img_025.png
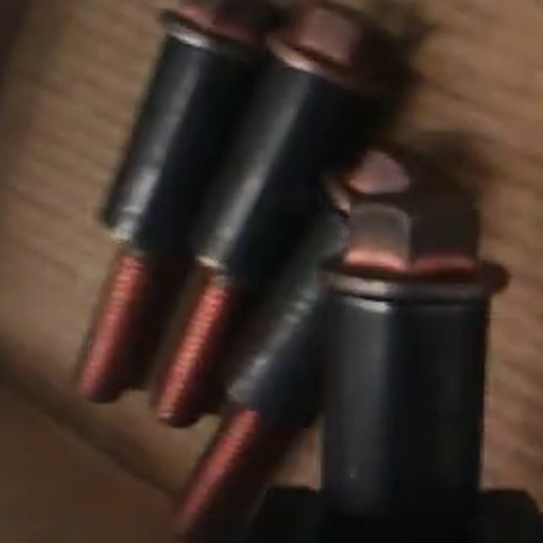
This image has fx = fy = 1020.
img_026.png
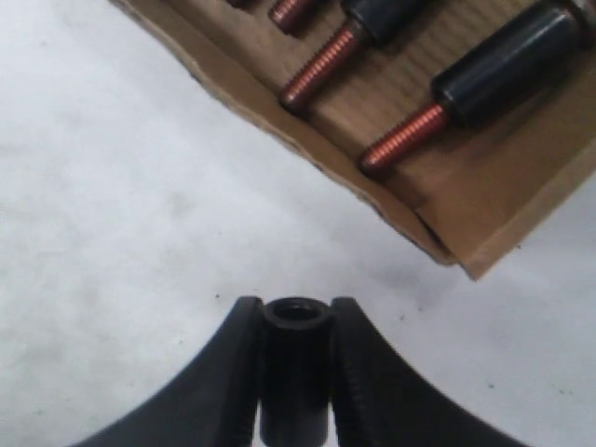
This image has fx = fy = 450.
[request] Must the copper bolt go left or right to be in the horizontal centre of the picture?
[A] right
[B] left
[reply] B
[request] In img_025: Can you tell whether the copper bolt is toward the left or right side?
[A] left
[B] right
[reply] A
